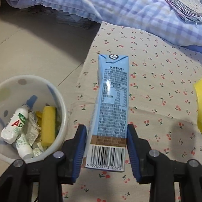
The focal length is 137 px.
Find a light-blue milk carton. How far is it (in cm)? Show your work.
Location: (111, 107)
Endpoints: (93, 111), (128, 114)
Size in pixels = √((128 - 93)² + (114 - 111)²) = 35 px
Actual size ≈ 3.0 cm
Depth = focal length × actual size / size in pixels = 137 × 3.0 / 35 = 11.7 cm
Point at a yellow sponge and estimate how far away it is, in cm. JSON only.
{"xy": [49, 126], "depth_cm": 27.5}
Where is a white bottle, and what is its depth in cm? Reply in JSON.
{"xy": [15, 124], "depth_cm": 26.5}
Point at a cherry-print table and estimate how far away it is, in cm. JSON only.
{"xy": [133, 198], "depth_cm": 16.7}
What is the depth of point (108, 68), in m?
0.134
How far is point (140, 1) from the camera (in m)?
0.432
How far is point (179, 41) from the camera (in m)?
0.407
